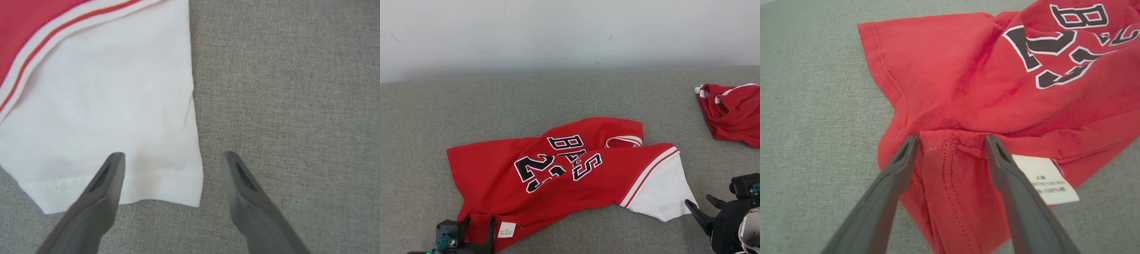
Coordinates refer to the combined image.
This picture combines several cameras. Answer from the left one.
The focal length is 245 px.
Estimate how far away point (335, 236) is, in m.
0.115
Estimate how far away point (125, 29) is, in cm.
12.9
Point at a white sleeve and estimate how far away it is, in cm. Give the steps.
Position in the image: (102, 104)
Edges: (9, 113), (193, 97)
Size in the image = √((193 - 9)² + (113 - 97)²) = 185 px
Real size ≈ 10.5 cm
Depth = focal length × real size / size in the image = 245 × 10.5 / 185 = 13.9 cm
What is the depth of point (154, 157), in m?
0.132
